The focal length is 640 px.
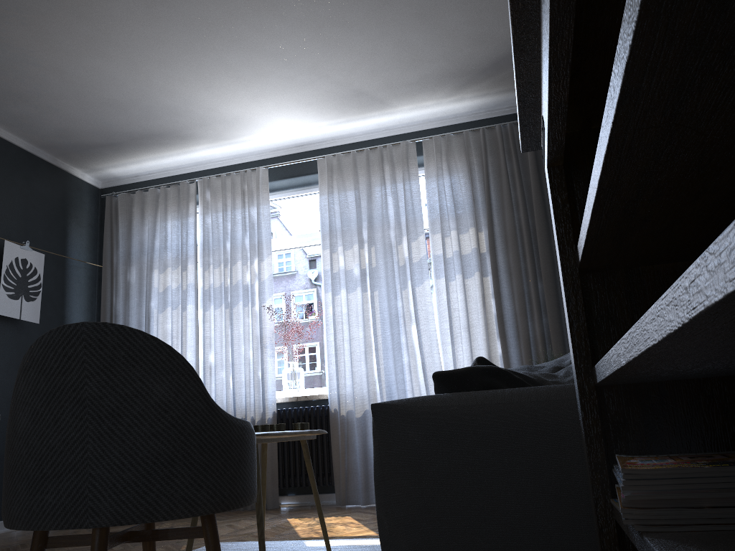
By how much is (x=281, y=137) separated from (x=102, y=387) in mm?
4217

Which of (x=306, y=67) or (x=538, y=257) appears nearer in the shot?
(x=306, y=67)

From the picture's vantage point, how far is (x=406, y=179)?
5.03 meters

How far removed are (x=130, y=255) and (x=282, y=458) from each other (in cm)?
227

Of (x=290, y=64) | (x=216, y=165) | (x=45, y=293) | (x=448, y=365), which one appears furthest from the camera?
(x=216, y=165)

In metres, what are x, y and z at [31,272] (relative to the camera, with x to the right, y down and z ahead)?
(-2.61, -0.10, 4.95)

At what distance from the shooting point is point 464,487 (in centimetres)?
137

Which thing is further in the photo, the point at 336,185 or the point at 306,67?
the point at 336,185

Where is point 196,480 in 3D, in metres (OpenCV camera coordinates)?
(-0.41, 0.46, 1.51)

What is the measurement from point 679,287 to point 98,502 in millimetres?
1355

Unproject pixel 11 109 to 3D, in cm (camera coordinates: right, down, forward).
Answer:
(-262, -129, 467)

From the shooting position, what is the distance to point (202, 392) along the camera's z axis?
1.56 metres

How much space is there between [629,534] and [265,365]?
4250 mm

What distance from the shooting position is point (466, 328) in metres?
4.72

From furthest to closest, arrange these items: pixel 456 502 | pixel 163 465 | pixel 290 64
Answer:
pixel 290 64, pixel 163 465, pixel 456 502

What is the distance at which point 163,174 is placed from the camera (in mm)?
5892

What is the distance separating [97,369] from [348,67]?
3.46m

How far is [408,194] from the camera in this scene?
16.4ft

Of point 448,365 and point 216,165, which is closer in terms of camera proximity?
point 448,365

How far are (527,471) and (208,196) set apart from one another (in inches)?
184

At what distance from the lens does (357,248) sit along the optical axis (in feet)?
16.7

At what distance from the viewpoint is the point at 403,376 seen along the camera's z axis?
4.71 meters

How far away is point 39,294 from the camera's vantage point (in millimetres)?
5008
